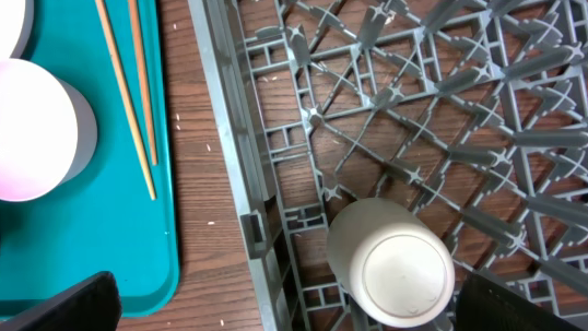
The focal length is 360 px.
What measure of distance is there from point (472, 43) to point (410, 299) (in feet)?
0.653

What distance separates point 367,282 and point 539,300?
0.206 metres

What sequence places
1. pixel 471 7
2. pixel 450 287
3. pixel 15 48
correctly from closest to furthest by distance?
pixel 450 287, pixel 471 7, pixel 15 48

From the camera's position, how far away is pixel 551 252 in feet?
0.955

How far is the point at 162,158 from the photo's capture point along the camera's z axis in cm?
32.0

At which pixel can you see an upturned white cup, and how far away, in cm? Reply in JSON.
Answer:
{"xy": [394, 262], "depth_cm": 18.4}

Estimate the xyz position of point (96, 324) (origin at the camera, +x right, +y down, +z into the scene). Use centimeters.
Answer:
(-4.8, 3.9, 8.4)

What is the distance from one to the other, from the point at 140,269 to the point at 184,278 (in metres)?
0.044

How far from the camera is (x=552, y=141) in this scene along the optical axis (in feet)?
0.799

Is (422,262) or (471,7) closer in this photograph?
(422,262)

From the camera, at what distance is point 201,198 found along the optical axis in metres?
0.331

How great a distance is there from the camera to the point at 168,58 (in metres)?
0.323

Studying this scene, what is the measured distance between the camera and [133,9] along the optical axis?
12.37 inches

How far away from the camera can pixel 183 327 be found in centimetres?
34.3

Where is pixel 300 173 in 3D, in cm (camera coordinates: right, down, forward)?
(0.5, 0.7, 31.6)

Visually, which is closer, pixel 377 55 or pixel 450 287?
pixel 450 287

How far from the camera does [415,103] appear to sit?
30.0 cm

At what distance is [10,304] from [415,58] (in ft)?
1.497
